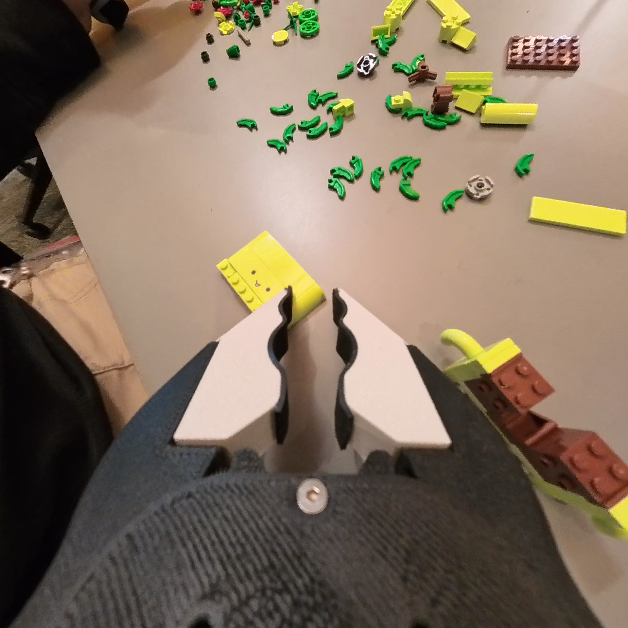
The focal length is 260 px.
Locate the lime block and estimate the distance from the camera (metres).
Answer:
[271,271], 0.163 metres

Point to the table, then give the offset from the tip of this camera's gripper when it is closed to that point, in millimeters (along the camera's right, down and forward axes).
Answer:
(170, 190), offset (-113, -83, 55)

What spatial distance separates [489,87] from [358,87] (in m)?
0.098

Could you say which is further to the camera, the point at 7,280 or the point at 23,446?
the point at 7,280

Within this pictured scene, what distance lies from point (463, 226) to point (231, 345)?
0.160 metres

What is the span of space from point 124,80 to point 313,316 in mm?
314

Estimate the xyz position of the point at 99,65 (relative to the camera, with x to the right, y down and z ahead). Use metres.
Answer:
(-0.223, -0.258, 0.273)

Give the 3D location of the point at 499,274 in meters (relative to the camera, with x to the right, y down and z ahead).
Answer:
(0.109, -0.023, 0.155)

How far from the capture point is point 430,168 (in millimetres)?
185

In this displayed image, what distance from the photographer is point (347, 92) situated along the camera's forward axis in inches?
8.60

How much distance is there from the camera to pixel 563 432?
104mm

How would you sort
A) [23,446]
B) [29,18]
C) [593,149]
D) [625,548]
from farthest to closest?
1. [29,18]
2. [593,149]
3. [23,446]
4. [625,548]

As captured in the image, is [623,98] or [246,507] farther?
[623,98]

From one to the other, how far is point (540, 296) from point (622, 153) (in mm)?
120

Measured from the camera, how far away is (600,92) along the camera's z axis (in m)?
0.187

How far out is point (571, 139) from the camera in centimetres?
17.8

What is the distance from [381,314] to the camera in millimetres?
156

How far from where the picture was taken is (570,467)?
0.299ft

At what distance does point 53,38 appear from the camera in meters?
0.238
